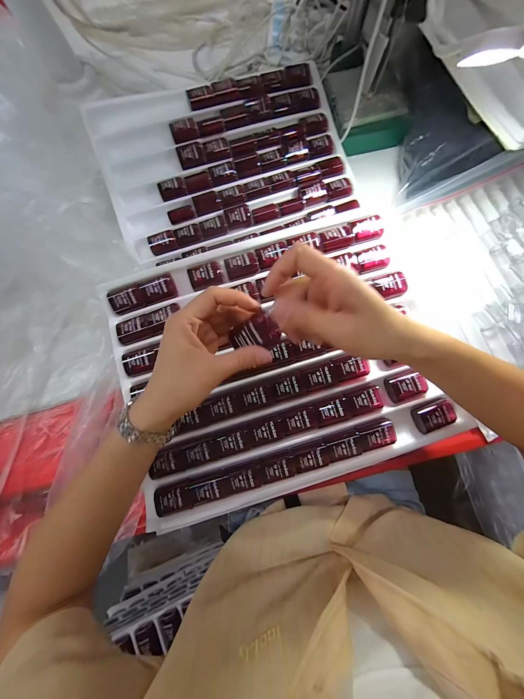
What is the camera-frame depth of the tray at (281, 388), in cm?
31.0
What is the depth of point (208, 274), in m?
0.319
